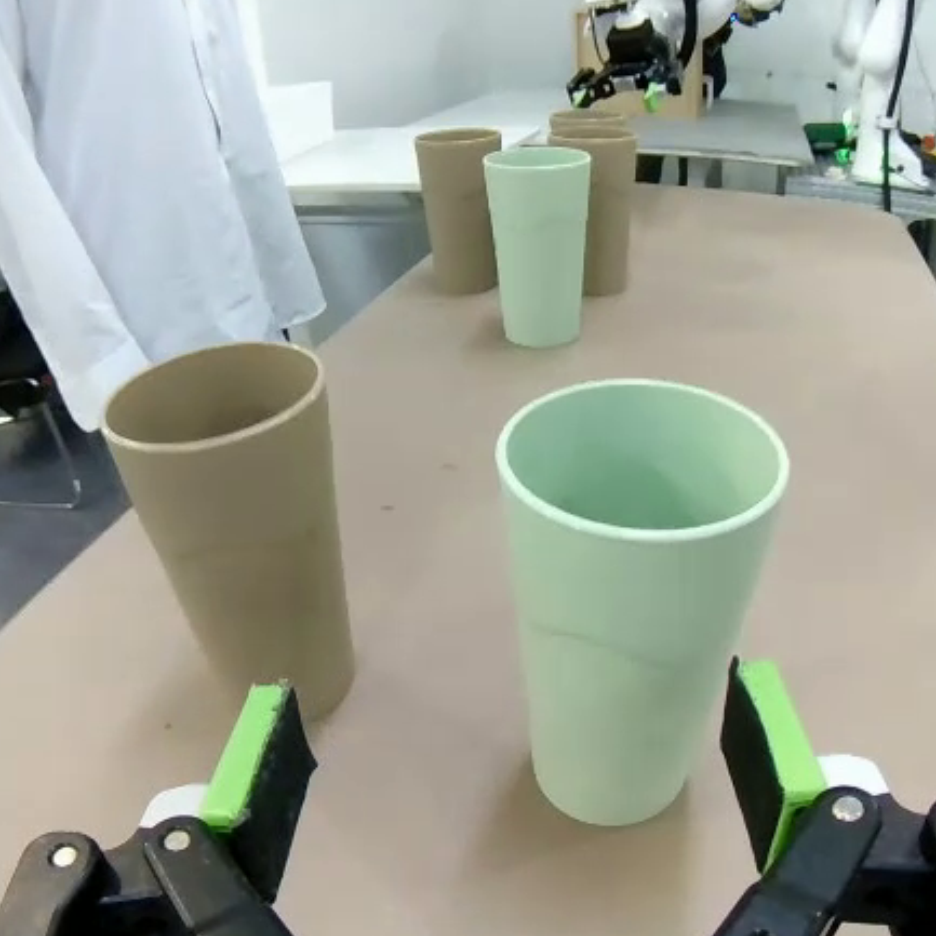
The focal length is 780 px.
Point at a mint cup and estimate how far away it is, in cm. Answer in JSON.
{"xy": [645, 487], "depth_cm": 28.1}
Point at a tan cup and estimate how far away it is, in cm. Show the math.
Position in the image: (271, 623)
Endpoints: (153, 544), (336, 525)
Size in pixels = sqrt((336 - 153)**2 + (544 - 525)**2) = 184 px
Real size ~ 7.2 cm
Distance from the camera = focal length * real size / size in pixels = 780 * 7.2 / 184 = 30.5 cm
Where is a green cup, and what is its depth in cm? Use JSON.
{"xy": [541, 184], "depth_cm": 57.6}
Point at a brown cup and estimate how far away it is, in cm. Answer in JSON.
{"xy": [612, 148], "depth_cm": 66.9}
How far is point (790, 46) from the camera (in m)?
2.791
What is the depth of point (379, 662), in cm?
37.7
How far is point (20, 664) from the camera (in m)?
0.388
